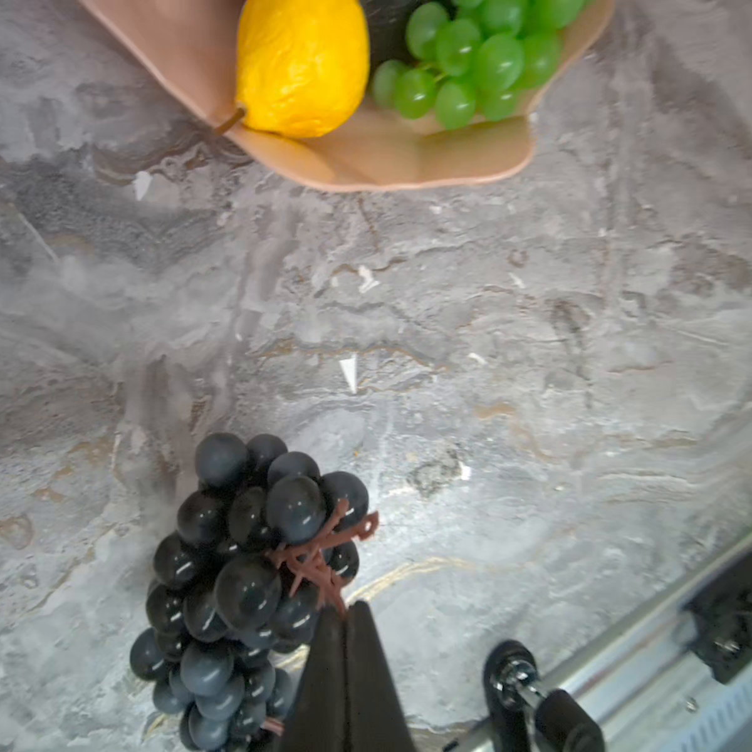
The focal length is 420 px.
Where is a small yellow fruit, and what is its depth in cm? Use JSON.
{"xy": [302, 40], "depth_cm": 15.1}
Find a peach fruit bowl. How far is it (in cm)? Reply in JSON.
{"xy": [386, 152], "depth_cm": 19.7}
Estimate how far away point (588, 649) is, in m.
0.293
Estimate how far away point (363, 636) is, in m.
0.082
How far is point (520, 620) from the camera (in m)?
0.273
